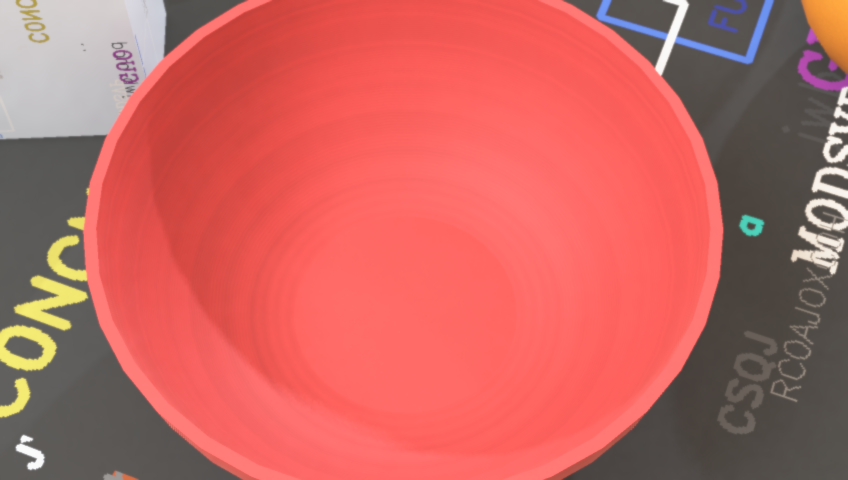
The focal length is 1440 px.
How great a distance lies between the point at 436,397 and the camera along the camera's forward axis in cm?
38.0

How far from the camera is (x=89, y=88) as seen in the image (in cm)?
40.9

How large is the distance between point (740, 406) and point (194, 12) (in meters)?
0.207

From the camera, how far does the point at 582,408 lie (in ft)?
1.186

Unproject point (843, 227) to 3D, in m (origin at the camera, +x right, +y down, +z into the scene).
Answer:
(0.120, -0.004, 0.413)

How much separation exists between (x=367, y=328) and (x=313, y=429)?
0.111ft

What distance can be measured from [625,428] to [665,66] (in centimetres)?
15.9

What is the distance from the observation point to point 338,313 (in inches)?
15.49

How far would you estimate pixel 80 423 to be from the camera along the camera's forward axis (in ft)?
1.249

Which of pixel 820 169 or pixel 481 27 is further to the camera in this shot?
pixel 820 169

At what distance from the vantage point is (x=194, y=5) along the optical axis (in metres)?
0.455

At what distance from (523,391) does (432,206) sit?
6.3cm

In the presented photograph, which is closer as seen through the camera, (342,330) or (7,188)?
(342,330)

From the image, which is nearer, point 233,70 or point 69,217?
point 233,70

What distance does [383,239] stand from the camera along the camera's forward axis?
406mm

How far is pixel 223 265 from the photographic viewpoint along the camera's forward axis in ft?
1.284

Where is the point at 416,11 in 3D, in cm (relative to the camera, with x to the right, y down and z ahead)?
(-0.2, -6.3, 39.6)

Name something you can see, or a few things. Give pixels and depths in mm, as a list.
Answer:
- bowl (403, 239): 406 mm
